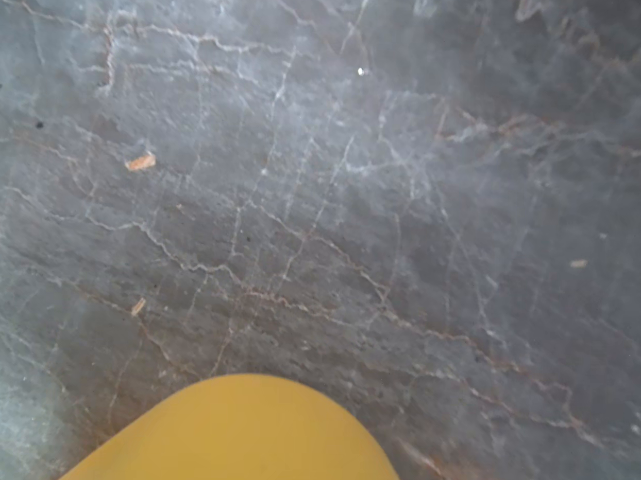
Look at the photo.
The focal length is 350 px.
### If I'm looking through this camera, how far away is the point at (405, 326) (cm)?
Approximately 10.2 centimetres

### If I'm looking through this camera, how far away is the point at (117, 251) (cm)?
Approximately 9.1 centimetres

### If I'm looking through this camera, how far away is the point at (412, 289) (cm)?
Approximately 10.2 centimetres

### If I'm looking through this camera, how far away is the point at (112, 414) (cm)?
Approximately 9.4 centimetres

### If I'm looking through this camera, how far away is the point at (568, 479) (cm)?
Approximately 11.1 centimetres

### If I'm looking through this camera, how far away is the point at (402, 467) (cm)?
Approximately 10.5 centimetres

